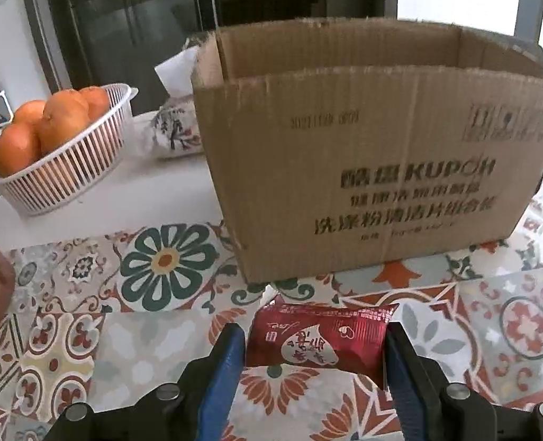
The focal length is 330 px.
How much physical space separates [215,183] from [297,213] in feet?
0.17

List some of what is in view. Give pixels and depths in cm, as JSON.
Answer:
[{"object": "worktop", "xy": [67, 354], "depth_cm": 21.1}, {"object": "cardboard box", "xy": [379, 142], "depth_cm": 15.7}, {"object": "patterned tissue pouch", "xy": [174, 129], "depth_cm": 36.0}, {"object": "red snack packet", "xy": [319, 341], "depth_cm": 10.6}, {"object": "white basket", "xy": [67, 164], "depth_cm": 33.6}]

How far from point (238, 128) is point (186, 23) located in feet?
4.49

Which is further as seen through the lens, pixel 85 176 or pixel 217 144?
pixel 85 176

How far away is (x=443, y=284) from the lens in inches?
8.39

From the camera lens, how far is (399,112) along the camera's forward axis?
146mm

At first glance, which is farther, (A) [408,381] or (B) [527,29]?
(B) [527,29]

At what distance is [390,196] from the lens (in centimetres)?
18.4

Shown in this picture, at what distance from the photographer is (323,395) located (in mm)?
171

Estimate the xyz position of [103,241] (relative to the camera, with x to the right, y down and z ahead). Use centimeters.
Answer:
(-17.2, 1.8, 30.0)

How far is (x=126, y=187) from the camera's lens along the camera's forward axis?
1.188 ft

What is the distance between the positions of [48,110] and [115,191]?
140 millimetres

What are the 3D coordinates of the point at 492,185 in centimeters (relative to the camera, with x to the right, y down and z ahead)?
(14.8, -2.7, 18.3)

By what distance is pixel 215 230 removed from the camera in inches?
11.26

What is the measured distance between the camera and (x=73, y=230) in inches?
12.77

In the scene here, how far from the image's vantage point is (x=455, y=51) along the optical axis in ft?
0.81

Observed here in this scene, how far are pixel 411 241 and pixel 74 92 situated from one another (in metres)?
0.46

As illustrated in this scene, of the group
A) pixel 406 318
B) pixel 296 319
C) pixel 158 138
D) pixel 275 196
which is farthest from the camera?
pixel 158 138
